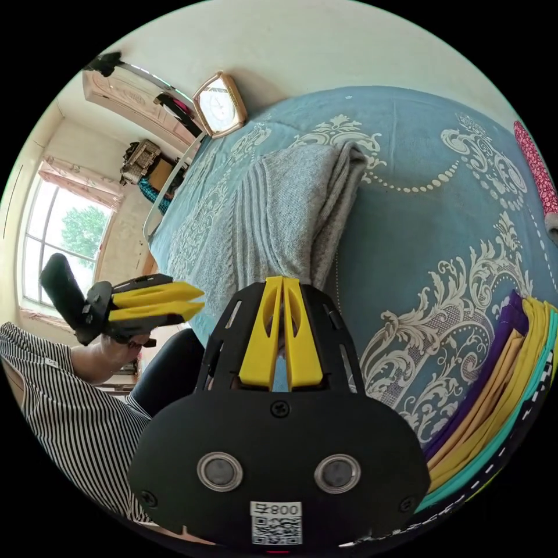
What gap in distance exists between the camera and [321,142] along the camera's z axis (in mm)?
344

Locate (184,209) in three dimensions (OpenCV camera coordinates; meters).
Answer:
(-0.522, -0.401, 0.738)

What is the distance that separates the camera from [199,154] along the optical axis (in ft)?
2.971

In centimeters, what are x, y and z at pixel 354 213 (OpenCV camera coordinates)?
(13.3, -12.8, 26.1)

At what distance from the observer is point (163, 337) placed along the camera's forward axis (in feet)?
6.203

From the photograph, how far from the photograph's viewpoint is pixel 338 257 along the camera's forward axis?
26.3 centimetres

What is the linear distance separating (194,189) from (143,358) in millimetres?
3698

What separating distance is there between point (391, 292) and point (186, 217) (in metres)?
0.849

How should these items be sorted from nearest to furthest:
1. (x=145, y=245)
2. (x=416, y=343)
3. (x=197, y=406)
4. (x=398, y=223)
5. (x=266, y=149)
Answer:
(x=197, y=406) < (x=416, y=343) < (x=398, y=223) < (x=266, y=149) < (x=145, y=245)

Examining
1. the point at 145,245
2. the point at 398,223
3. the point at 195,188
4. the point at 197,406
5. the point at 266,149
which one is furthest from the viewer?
the point at 145,245

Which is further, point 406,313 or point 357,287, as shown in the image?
point 357,287

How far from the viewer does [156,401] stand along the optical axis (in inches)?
14.56

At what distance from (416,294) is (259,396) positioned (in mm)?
244

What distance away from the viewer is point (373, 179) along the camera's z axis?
25.2cm

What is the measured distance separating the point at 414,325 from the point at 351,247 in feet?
0.511

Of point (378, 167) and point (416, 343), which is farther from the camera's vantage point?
point (378, 167)

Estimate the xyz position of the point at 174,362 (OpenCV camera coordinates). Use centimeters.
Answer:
(-35.7, 26.3, 44.0)

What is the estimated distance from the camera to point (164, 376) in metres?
0.408

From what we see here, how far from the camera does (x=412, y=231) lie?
0.202 m

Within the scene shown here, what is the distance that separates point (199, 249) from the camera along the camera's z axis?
51.1 centimetres

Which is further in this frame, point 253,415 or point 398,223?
point 398,223

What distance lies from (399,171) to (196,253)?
615 mm

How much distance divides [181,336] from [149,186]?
8.840 feet
